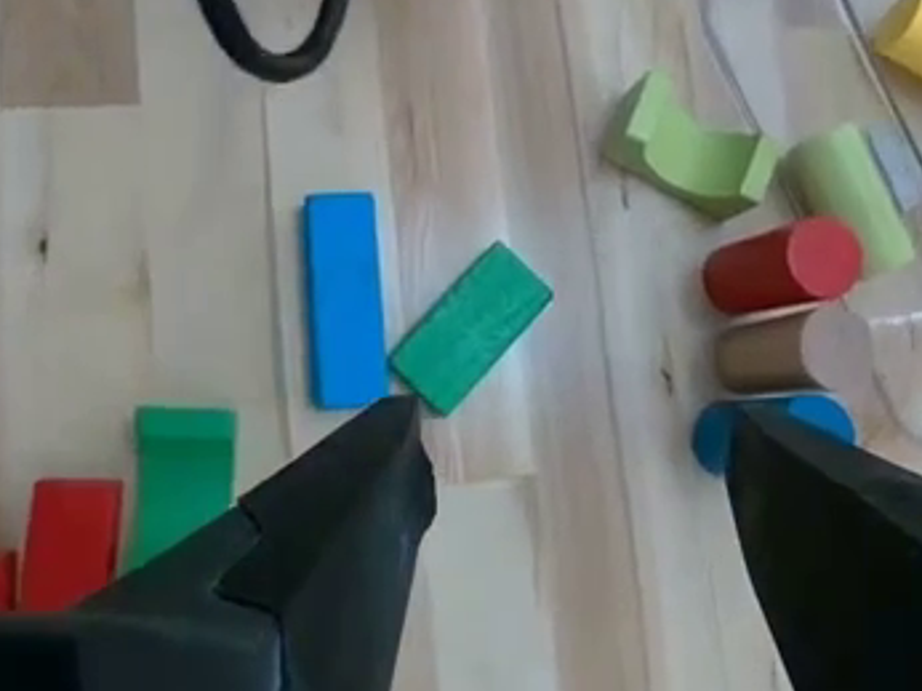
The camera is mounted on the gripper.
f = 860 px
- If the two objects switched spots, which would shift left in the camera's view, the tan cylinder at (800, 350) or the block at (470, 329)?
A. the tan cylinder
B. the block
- A
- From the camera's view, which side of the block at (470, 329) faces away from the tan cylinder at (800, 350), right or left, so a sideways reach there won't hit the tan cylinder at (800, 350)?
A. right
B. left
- B
